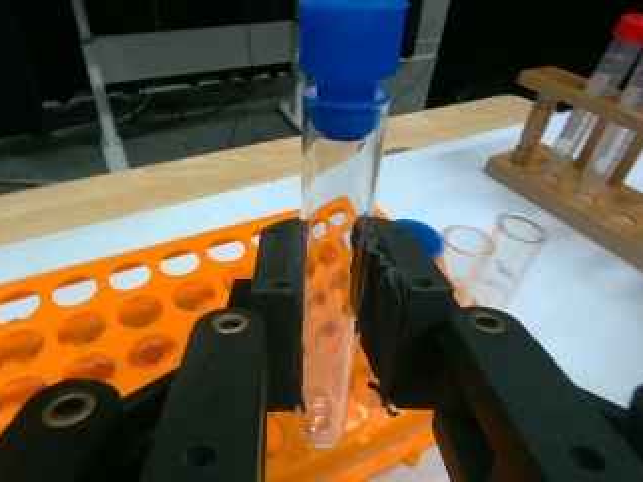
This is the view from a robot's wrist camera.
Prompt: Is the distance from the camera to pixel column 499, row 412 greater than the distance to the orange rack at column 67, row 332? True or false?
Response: False.

